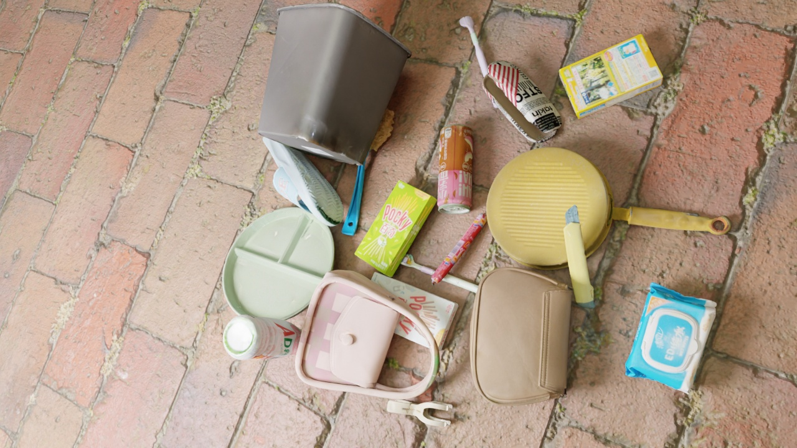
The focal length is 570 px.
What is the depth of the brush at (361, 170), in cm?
105.2
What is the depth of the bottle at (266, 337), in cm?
94.6
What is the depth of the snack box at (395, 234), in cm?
99.5
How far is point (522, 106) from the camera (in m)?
0.933
